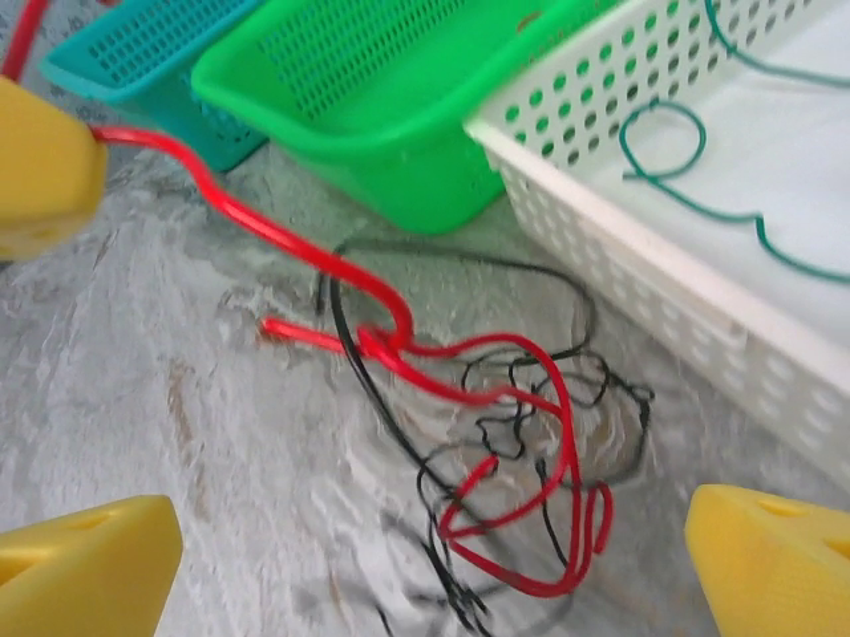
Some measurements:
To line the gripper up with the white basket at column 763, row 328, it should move 88 millimeters right and 11 millimeters up.
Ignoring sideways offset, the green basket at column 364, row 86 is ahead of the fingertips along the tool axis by 419 millimeters.
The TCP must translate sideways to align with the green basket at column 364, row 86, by 53 millimeters left.
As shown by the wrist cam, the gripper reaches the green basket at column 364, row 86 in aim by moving up.
